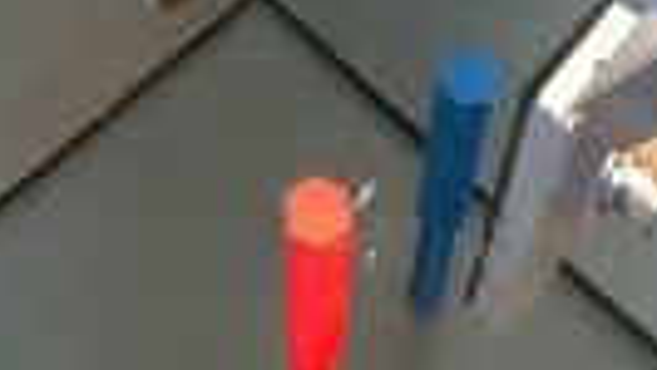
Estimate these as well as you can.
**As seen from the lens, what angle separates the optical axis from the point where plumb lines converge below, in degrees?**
43°.

